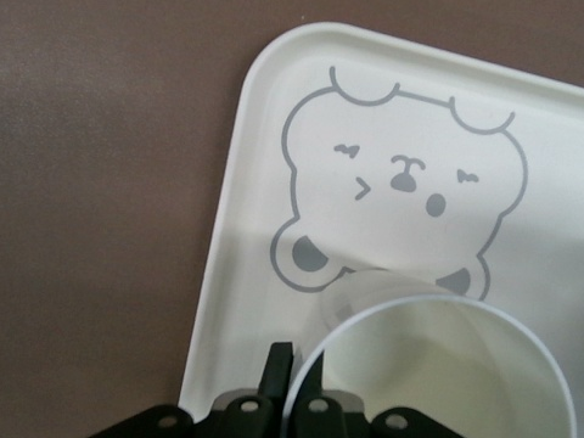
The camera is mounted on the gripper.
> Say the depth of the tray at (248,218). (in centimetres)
18.9 centimeters
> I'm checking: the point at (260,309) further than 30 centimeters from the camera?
no
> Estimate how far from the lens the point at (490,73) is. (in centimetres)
18.1 centimeters
